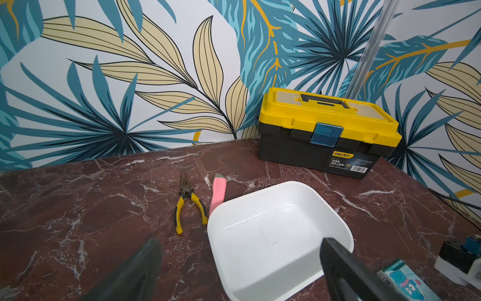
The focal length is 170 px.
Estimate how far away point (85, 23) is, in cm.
35.4
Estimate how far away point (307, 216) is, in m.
0.380
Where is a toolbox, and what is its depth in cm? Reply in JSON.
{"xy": [328, 134], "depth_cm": 43.6}
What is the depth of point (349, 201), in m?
0.448
